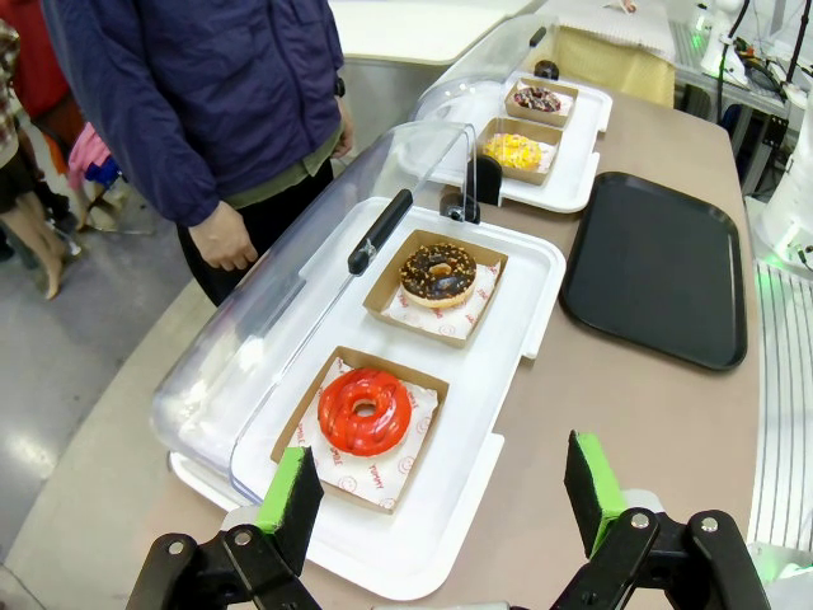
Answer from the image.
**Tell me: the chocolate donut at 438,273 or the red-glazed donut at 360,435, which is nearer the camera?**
the red-glazed donut

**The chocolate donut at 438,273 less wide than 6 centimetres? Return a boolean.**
False

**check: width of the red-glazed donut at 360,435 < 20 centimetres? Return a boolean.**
True

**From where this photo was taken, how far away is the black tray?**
About 56.6 centimetres.

